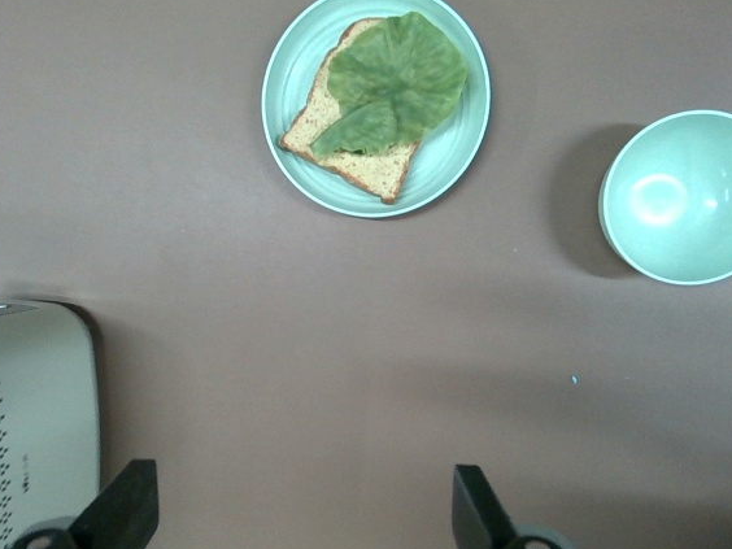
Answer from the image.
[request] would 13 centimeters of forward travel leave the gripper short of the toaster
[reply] Yes
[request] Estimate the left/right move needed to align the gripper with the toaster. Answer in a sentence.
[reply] The sideways correction needed to align the end effector with the toaster is 24.5 centimeters left.
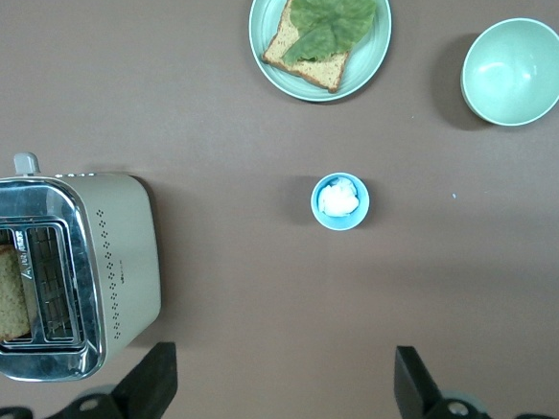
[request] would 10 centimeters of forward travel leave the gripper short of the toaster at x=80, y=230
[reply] Yes
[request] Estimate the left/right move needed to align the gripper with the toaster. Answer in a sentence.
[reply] The sideways correction needed to align the end effector with the toaster is 25.2 centimeters left.
